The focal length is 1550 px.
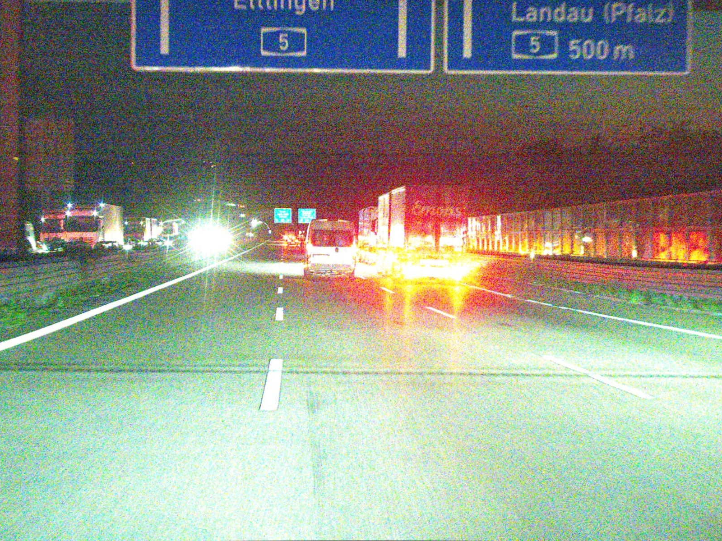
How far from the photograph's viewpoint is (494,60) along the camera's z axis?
36.0 meters

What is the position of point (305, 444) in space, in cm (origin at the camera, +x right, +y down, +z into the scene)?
(-41, 127, 1132)

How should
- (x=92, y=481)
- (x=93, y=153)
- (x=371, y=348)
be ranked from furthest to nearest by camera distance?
(x=93, y=153) → (x=371, y=348) → (x=92, y=481)

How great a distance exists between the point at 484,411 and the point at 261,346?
885 cm

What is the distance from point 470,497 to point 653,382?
812 cm

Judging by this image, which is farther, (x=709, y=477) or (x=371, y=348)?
(x=371, y=348)

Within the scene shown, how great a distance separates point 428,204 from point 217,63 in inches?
1037

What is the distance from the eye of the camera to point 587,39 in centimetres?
3602

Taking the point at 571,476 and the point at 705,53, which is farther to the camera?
the point at 705,53

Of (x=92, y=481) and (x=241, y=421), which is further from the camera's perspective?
(x=241, y=421)

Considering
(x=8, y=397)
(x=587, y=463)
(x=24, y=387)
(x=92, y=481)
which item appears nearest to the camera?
(x=92, y=481)

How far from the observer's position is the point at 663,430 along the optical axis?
489 inches

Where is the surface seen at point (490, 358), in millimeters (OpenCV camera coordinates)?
(1671, 1125, 19939)

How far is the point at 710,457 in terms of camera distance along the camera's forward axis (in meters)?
10.9

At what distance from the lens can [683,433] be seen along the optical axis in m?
12.3

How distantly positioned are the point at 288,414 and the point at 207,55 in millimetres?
23538

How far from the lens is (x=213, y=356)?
778 inches

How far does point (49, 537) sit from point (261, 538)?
41.7 inches

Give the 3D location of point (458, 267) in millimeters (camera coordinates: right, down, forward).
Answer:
(3896, -113, 61780)

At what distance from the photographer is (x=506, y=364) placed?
756 inches

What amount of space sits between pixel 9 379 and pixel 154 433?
15.9 feet

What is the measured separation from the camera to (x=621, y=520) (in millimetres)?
8331

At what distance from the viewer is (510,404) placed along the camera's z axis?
14.2 m
